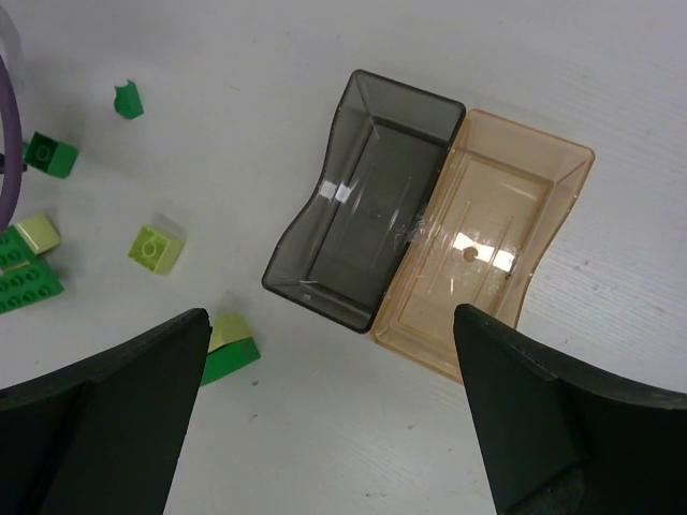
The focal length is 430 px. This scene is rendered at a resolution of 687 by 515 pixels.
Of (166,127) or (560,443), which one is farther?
(166,127)

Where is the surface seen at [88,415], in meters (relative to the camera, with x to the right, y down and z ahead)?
(-0.049, 0.030, 0.080)

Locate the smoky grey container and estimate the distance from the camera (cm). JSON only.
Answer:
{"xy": [308, 227], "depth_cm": 31.8}

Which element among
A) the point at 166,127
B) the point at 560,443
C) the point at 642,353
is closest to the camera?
the point at 560,443

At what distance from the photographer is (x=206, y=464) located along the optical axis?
0.354m

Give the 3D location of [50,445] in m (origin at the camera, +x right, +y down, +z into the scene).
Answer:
(-0.049, 0.031, 0.070)

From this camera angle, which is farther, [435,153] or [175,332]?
[435,153]

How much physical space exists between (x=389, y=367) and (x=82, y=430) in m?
0.269

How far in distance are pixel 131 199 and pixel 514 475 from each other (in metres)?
0.384

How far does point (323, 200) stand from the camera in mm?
322

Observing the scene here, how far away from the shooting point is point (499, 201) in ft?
1.046

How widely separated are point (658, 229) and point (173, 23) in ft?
1.429

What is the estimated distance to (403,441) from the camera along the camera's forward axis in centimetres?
32.3

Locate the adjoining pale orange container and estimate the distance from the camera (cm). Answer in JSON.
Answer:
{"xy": [550, 231], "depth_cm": 27.4}

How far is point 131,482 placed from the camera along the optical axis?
0.096m

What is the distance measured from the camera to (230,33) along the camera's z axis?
1.222ft

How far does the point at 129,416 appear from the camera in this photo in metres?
0.095

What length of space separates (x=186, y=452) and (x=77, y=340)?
0.145 meters

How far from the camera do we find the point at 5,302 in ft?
1.167
